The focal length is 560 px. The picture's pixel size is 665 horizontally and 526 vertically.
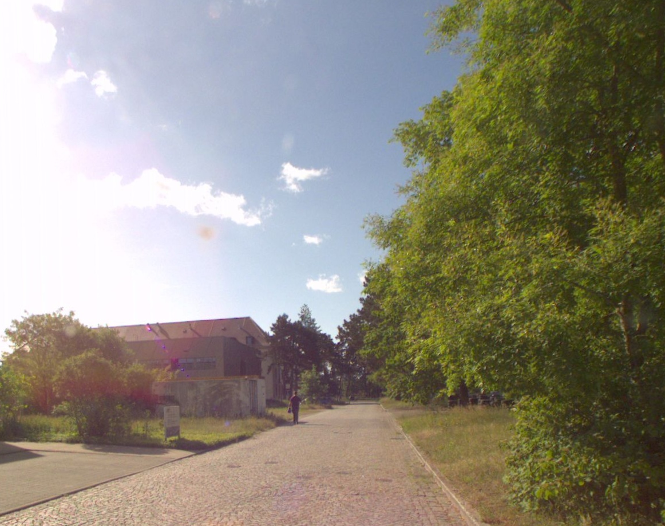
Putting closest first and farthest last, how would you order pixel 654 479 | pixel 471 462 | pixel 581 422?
pixel 654 479, pixel 581 422, pixel 471 462

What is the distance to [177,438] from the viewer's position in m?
16.5

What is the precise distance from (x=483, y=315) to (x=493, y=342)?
55 cm

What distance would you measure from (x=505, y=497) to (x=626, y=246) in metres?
3.19

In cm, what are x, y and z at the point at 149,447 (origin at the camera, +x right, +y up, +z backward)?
(-529, -518, -1491)

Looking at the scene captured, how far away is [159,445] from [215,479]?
283 inches

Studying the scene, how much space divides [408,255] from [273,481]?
4.25 m

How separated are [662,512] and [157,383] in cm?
2937

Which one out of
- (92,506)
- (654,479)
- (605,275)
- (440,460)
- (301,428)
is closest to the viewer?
(654,479)

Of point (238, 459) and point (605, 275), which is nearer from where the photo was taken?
point (605, 275)

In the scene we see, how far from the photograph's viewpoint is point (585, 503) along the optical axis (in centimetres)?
623

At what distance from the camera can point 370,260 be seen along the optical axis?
7807mm

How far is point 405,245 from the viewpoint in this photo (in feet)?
27.7

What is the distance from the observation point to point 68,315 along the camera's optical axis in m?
31.3

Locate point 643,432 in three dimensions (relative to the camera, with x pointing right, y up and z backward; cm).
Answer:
(298, -171, -618)

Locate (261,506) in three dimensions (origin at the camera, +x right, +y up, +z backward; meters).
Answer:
(-0.92, -3.18, -7.03)

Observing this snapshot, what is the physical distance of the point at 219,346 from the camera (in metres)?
76.2

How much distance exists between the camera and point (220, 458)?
13302mm

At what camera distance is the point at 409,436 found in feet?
62.7

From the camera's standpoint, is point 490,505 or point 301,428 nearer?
point 490,505

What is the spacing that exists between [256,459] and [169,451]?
3.17 meters

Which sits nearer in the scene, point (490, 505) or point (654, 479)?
point (654, 479)

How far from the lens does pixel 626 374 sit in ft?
25.5
